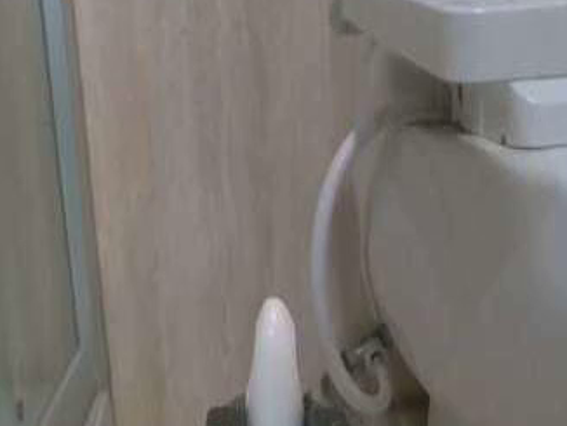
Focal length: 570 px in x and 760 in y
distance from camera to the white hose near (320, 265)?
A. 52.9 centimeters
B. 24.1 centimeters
A.
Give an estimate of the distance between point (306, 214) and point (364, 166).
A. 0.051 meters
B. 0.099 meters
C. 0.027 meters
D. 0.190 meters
D.
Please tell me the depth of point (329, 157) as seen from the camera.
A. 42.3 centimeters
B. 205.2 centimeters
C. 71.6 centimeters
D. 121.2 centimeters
C.
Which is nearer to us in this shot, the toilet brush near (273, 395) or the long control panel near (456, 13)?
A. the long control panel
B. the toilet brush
B.
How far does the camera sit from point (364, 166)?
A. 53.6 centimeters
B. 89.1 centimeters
A.
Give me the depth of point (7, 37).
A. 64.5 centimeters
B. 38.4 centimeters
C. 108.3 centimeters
A.
